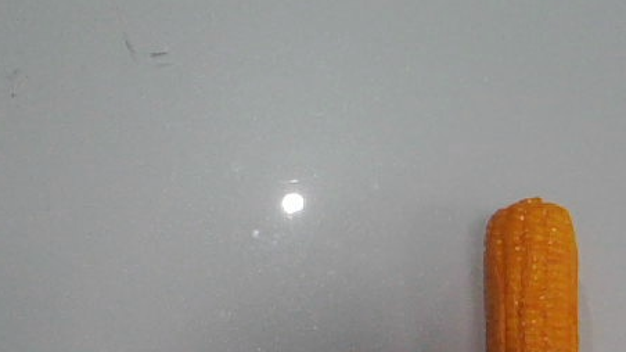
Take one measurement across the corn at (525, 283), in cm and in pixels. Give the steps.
Actual span ≈ 4.1 cm
Opposite edges: (485, 283), (576, 283)
Span in the image = 576 − 485 = 91 px
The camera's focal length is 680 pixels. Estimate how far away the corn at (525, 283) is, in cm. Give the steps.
Distance = focal length × actual span / span in the image = 680 × 4.1 / 91 = 30.6 cm
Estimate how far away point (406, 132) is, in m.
0.397
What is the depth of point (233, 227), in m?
0.372
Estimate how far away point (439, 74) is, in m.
0.417
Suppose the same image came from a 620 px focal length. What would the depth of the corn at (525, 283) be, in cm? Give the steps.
Distance = focal length × actual span / span in the image = 620 × 4.1 / 91 = 27.9 cm
